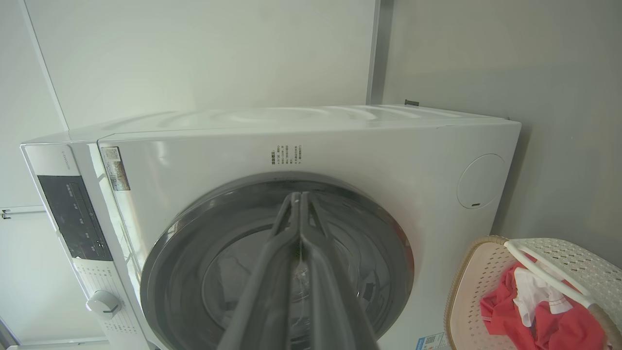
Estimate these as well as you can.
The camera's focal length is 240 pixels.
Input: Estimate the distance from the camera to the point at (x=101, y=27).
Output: 69.7 centimeters
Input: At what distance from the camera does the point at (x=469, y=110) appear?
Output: 53.7 centimeters
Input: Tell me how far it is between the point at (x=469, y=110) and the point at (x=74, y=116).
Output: 119.5 centimeters
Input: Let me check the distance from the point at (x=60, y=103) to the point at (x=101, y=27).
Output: 28.9 centimeters
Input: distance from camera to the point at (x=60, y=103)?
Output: 75.3 centimeters
